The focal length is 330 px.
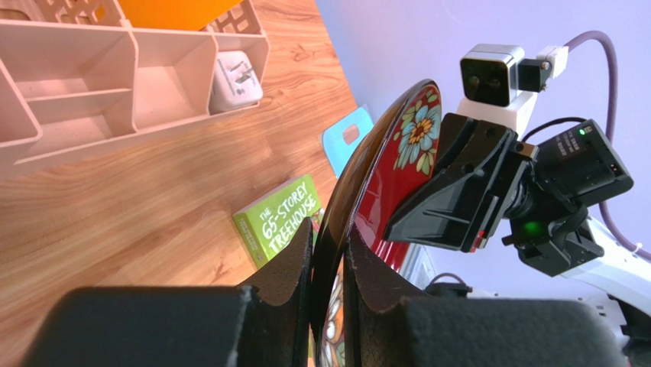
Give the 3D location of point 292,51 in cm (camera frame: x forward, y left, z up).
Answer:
(57.1, 6.7, 23.4)

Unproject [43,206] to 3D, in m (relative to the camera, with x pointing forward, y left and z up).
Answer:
(0.233, 0.206, -0.014)

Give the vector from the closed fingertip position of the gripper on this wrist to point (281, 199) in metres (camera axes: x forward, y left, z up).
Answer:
(0.259, 0.060, 0.003)

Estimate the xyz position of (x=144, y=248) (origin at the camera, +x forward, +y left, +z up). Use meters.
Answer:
(0.283, 0.162, -0.053)

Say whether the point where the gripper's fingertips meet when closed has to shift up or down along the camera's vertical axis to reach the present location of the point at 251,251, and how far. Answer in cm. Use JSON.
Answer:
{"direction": "down", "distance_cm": 5.6}

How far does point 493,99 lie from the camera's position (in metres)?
0.26

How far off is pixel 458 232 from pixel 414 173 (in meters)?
0.07

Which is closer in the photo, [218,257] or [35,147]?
[35,147]

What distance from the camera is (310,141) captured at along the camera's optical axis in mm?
545

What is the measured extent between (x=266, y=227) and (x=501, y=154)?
252mm

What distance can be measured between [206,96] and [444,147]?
8.84 inches

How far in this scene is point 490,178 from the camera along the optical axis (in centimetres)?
24.2

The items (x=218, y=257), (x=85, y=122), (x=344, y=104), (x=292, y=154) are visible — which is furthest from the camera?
(x=344, y=104)

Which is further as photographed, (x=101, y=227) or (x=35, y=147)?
(x=101, y=227)

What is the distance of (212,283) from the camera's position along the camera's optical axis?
0.33 meters

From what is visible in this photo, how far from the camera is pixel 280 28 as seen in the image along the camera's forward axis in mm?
559

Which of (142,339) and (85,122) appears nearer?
(142,339)

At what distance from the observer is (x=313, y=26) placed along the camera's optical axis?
66.5 centimetres

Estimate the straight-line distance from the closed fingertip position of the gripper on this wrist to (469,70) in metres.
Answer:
0.20

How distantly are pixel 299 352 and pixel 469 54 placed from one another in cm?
26.0

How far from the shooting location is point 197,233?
33.0 centimetres

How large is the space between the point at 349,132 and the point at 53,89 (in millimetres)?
495

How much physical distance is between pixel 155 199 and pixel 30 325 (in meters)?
0.12

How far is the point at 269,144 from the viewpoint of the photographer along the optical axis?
18.03 inches

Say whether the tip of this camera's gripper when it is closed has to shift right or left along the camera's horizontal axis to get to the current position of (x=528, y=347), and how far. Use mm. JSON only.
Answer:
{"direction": "right", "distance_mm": 20}

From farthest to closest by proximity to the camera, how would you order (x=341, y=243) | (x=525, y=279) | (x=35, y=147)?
(x=525, y=279) > (x=35, y=147) > (x=341, y=243)

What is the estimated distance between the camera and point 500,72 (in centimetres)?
24.4
